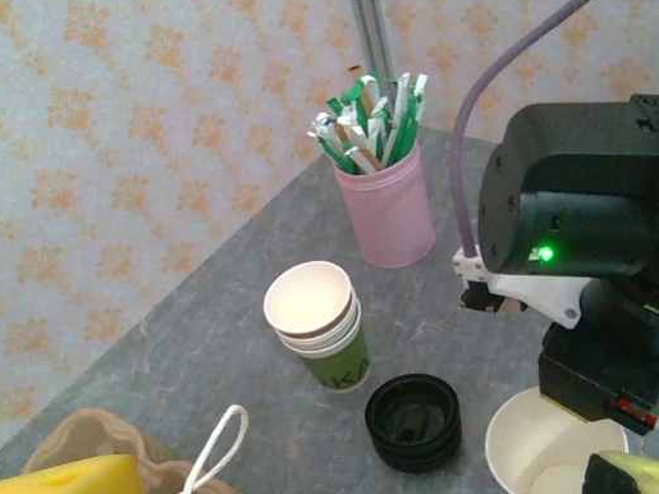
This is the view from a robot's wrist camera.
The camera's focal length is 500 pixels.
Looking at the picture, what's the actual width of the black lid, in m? roughly 0.084 metres
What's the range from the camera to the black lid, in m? roughly 0.501 metres
